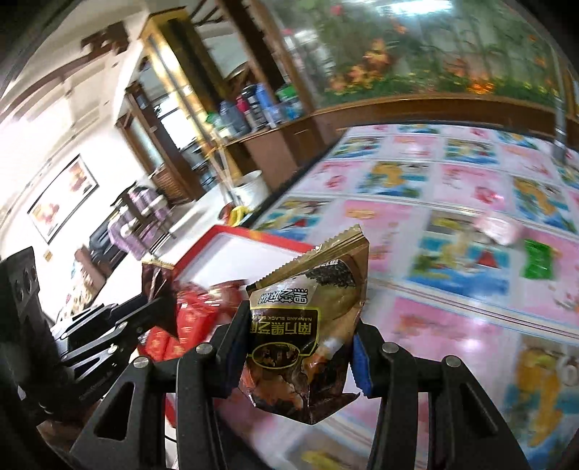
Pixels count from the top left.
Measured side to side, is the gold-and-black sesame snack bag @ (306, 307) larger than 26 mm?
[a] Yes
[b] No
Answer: a
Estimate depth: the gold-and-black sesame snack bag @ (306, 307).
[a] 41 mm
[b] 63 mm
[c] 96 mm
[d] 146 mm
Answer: c
